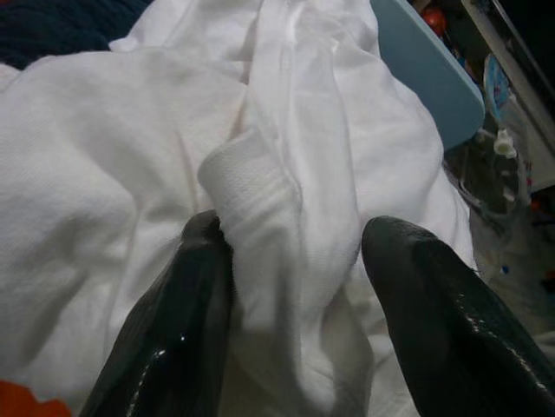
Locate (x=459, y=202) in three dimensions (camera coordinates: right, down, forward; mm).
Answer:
(96, -4, 191)

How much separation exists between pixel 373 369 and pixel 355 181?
6.1cm

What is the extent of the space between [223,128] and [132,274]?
0.182 ft

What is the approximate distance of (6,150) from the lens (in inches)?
3.17

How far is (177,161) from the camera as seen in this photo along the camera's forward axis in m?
0.103

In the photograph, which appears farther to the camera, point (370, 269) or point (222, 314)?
point (370, 269)

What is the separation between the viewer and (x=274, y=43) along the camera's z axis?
16.5 centimetres

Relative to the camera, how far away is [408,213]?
136 millimetres

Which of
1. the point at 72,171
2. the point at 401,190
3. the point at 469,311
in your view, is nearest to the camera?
the point at 469,311

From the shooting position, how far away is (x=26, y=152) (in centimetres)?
8.2

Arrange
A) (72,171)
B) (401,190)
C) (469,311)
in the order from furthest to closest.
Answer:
1. (401,190)
2. (72,171)
3. (469,311)

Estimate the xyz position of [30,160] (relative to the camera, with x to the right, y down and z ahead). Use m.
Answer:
(-0.058, -0.012, 0.082)

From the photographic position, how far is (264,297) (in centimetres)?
7.7

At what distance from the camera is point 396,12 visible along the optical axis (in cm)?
33.1

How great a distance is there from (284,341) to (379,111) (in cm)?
11.6

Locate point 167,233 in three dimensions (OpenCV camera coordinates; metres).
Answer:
(-0.030, 0.006, 0.095)

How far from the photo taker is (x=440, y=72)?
361mm

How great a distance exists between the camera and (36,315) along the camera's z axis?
0.272 feet

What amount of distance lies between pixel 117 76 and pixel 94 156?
0.029 meters

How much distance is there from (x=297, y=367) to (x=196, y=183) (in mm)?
57

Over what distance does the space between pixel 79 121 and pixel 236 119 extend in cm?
4.7

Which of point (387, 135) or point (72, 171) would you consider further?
point (387, 135)

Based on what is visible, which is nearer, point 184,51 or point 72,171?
point 72,171
